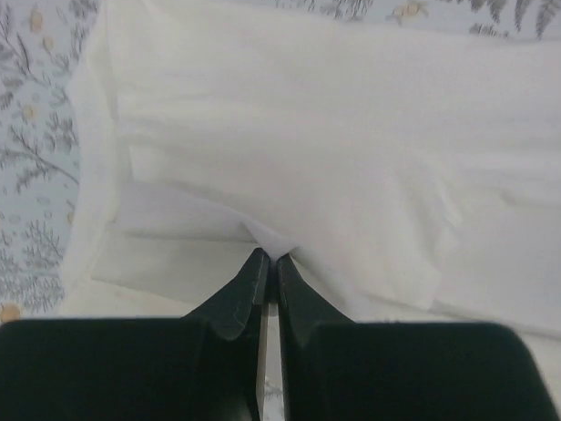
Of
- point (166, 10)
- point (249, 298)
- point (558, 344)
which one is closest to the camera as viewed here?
point (249, 298)

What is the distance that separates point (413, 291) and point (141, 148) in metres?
0.216

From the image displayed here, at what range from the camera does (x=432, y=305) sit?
0.775 ft

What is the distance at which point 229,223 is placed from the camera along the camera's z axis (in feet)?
0.739

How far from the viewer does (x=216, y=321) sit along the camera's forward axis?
76 mm

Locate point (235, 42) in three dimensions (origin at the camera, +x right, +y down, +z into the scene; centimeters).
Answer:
(-3.1, -11.5, 24.4)

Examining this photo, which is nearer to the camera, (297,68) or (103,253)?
(297,68)

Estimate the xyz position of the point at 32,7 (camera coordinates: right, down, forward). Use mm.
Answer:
(-188, -153, 266)

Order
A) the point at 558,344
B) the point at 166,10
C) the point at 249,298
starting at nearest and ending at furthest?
the point at 249,298, the point at 558,344, the point at 166,10

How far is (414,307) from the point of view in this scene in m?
0.238

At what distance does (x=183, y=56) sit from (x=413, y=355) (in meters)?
0.263

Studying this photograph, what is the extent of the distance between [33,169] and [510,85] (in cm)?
34.5

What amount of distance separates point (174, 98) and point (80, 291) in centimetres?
16.7

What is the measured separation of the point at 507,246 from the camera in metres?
0.228

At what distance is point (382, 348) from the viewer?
1.23 inches

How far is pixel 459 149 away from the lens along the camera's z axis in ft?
0.747

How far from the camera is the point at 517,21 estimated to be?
0.217 meters

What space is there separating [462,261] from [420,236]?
0.031 m

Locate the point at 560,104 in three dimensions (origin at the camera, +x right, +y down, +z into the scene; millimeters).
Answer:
(169, -64, 217)

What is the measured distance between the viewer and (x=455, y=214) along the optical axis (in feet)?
0.759

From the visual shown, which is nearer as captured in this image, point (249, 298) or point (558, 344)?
point (249, 298)

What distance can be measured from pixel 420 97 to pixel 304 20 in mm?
90

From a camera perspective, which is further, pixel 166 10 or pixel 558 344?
pixel 166 10
